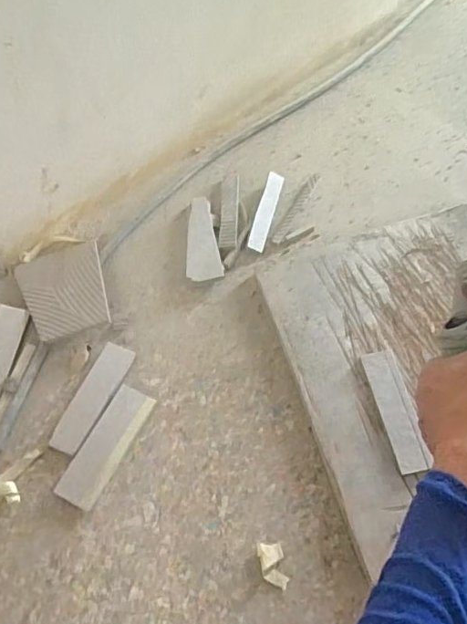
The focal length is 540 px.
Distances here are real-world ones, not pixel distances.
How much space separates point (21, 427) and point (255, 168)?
0.522 m

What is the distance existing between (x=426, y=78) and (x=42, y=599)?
0.991m

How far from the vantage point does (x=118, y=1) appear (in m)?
0.676

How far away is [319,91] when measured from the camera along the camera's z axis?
3.156 ft

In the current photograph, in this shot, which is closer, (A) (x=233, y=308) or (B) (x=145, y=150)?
(A) (x=233, y=308)

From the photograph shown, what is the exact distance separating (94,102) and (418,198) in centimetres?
49.2

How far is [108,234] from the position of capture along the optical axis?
2.697 feet

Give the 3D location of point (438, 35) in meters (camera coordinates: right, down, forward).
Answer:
(0.391, -0.529, 1.037)

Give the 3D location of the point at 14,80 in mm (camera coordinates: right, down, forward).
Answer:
(-255, -268, 629)

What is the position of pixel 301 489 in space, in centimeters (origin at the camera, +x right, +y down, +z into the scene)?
(7.8, 20.4, 61.8)

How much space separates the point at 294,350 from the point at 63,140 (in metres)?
0.414

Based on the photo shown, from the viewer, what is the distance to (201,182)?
0.859 meters

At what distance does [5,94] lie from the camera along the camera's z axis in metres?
0.631

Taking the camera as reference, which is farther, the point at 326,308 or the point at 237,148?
the point at 237,148

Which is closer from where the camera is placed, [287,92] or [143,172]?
[143,172]

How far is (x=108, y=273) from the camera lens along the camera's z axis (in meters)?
0.782

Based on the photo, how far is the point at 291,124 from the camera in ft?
3.038

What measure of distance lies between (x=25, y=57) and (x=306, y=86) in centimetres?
52.0

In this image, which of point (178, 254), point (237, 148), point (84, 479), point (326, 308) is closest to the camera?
point (84, 479)

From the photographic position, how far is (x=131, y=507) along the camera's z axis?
0.616 meters

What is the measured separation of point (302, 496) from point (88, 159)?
0.535 meters

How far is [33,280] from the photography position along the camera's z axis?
0.760 meters

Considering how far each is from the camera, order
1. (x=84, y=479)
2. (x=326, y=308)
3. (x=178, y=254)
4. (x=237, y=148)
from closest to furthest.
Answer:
(x=84, y=479) → (x=326, y=308) → (x=178, y=254) → (x=237, y=148)
